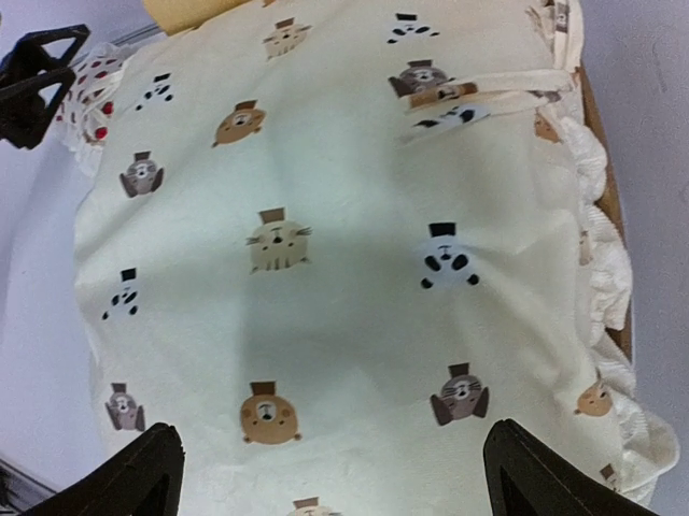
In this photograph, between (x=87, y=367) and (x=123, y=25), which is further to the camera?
(x=123, y=25)

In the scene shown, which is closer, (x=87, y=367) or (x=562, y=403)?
(x=562, y=403)

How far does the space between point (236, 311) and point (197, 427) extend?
0.06m

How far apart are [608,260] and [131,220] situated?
270mm

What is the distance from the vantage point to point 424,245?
16.4 cm

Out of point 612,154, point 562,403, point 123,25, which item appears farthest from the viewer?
point 123,25

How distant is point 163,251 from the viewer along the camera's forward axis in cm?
17.7

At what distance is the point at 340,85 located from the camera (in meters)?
0.17

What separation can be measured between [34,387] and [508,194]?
0.56 meters

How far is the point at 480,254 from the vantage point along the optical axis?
15.6cm

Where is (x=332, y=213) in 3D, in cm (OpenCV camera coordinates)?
(-0.2, -2.1, 17.1)

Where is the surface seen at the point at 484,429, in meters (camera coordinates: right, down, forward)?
(0.066, 0.077, 0.145)

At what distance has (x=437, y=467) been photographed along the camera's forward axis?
0.476ft

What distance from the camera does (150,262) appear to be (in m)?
0.18

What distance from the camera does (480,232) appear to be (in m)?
0.15

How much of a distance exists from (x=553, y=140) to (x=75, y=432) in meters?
0.56

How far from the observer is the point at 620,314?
0.18m
